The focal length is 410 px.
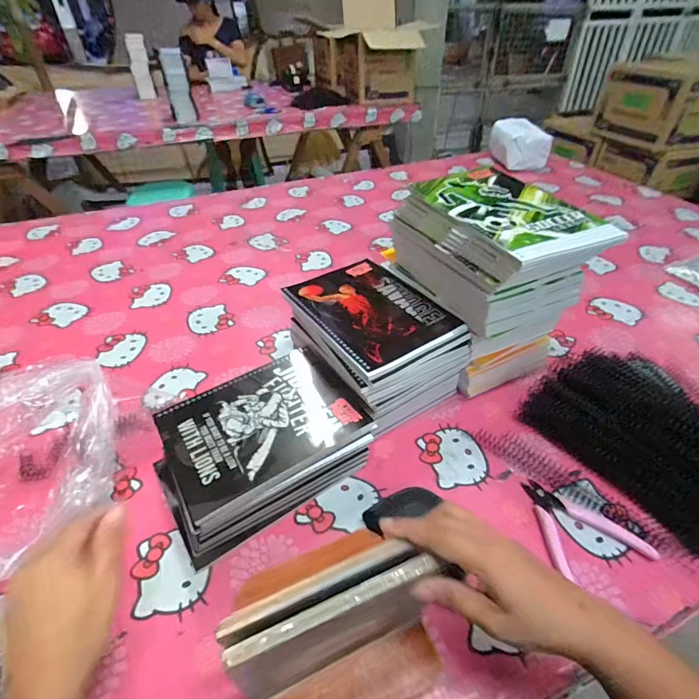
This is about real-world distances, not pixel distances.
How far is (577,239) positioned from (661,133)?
1.926 meters

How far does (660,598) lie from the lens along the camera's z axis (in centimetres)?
37.2

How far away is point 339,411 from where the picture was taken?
1.473ft

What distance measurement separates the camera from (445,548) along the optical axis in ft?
0.920

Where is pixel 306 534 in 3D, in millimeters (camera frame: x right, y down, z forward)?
(-45, 190, 421)

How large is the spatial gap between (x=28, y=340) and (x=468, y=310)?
0.684m

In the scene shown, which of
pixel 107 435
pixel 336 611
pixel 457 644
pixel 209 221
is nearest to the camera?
pixel 336 611

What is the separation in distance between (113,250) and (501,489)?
89.2 centimetres

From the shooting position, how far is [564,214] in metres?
0.462

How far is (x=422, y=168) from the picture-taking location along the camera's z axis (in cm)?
131.2

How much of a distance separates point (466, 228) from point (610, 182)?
40.83 inches

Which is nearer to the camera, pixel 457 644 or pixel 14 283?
pixel 457 644

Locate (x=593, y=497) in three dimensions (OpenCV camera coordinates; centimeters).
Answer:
(26.1, 15.8, 43.7)

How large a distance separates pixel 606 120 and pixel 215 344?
229.4 cm

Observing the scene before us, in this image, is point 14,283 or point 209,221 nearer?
point 14,283

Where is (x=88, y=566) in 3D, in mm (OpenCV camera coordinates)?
(-181, 150, 283)

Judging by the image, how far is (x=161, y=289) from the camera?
0.768 m

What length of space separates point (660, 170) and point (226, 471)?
2.259 m

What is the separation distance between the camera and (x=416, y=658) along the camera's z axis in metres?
0.338

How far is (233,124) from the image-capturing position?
1923mm

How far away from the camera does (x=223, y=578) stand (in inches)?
15.32

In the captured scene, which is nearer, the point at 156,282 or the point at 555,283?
the point at 555,283

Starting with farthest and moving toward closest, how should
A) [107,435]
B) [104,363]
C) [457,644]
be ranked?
[104,363] > [107,435] > [457,644]
